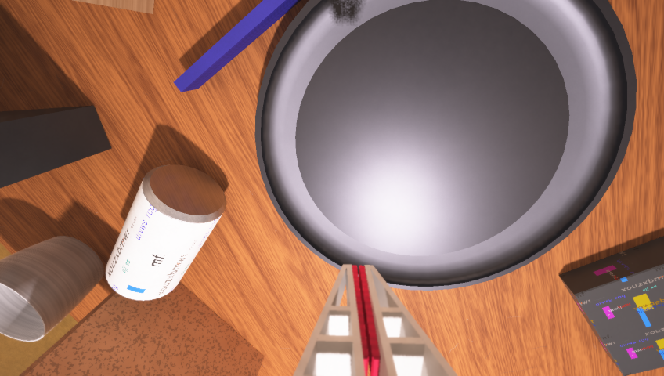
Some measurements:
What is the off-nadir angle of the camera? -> approximately 27°
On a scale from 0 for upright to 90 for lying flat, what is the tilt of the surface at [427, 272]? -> approximately 67°
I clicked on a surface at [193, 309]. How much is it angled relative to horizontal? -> approximately 90°
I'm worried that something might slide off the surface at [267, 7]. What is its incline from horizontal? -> approximately 0°
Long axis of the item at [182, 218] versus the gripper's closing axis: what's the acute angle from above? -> approximately 55°
